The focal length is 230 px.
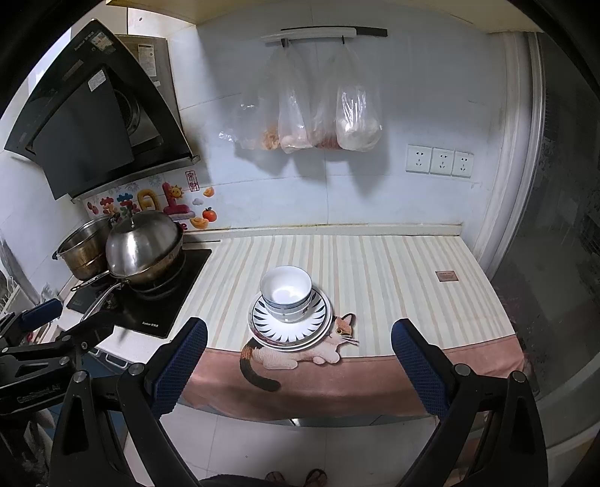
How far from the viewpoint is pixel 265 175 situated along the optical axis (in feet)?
2.39

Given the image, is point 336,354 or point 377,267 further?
point 377,267

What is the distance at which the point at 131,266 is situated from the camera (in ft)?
1.80

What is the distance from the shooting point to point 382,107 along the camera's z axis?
1.793ft

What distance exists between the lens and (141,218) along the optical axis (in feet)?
1.95

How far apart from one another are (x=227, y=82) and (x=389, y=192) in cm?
63.2

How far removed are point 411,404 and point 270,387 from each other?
1.105 ft

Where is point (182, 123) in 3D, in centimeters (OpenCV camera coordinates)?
(-38.5, -43.4, 60.7)

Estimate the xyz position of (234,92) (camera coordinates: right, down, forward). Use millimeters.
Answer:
(-189, -481, 547)

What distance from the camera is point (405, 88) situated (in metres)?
0.50

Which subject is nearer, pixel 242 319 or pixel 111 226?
pixel 242 319

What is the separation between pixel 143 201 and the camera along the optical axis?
813 mm

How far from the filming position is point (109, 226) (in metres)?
0.72

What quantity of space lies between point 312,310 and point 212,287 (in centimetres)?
33.3

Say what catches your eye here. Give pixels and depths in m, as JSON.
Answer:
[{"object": "bowls", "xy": [287, 292], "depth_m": 0.551}]

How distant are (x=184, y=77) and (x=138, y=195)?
53.1 cm

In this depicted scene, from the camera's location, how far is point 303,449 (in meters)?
0.84

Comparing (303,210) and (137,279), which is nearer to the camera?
(137,279)
